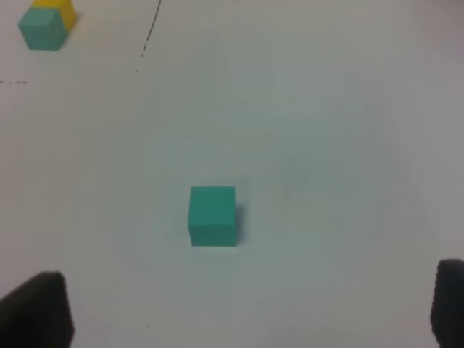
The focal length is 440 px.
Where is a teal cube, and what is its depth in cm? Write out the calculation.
Pixel: (212, 216)
Edge pixels: (212, 186), (212, 245)
Apparent size = 245 - 186 = 59 px
Actual size ≈ 5.2 cm
Depth = focal length · actual size / apparent size = 440 · 5.2 / 59 = 38.8 cm
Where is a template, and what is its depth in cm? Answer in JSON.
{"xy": [45, 25], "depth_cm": 53.9}
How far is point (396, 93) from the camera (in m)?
0.53
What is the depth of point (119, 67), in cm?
55.2
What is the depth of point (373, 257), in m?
0.39
